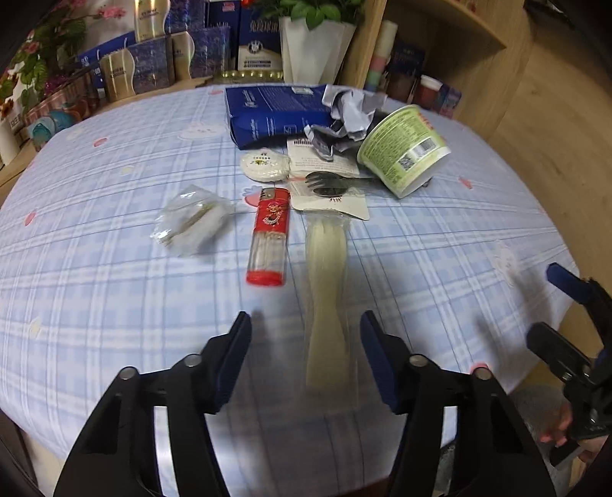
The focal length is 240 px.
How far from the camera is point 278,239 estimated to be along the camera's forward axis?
158 millimetres

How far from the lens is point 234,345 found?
8.8 centimetres

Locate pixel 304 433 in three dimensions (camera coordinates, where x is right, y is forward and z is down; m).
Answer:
(0.000, 0.099, 0.096)

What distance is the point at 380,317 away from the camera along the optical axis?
0.475 feet

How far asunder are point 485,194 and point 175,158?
420 millimetres

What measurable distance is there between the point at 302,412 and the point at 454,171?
364 millimetres

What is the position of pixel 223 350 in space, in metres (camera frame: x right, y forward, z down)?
(-0.031, 0.082, 0.038)

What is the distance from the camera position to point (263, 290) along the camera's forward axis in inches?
5.69

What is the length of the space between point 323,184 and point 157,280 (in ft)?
0.48

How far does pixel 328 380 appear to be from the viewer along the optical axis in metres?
0.11

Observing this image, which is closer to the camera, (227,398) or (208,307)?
(227,398)

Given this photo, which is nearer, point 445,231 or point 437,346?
point 437,346

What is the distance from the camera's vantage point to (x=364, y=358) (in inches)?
5.04

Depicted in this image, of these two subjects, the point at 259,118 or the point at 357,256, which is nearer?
the point at 357,256

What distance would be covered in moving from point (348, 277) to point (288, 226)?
0.184 feet

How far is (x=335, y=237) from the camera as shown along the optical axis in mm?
154

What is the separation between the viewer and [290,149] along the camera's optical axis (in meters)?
0.21

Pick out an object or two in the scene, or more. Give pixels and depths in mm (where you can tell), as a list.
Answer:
- blue pouch (275,111): 207 mm
- long pale packet (327,283): 138 mm
- red lighter (267,237): 157 mm
- blue checked table (95,267)
- crumpled clear wrapper (191,221)
- green noodle cup (402,149): 165 mm
